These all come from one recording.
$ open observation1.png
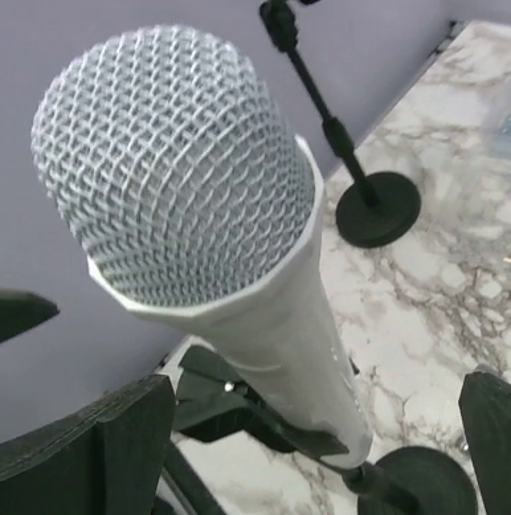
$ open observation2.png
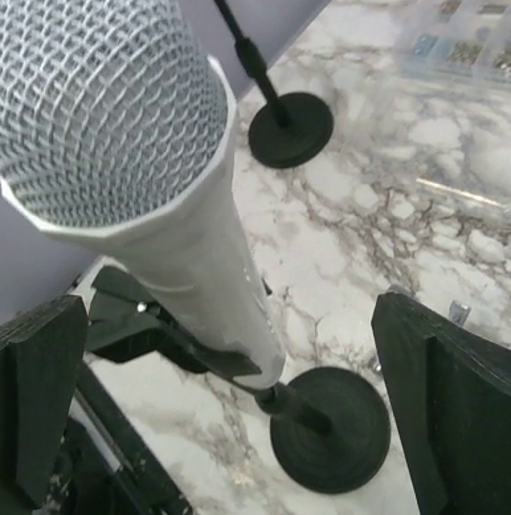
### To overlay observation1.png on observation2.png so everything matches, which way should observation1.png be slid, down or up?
Up

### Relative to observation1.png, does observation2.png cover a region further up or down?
Down

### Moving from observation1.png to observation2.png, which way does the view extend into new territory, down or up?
Down

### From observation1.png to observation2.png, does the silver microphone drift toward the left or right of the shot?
Left

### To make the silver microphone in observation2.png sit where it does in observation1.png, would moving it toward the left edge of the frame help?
No

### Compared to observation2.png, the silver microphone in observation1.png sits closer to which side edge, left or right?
Right

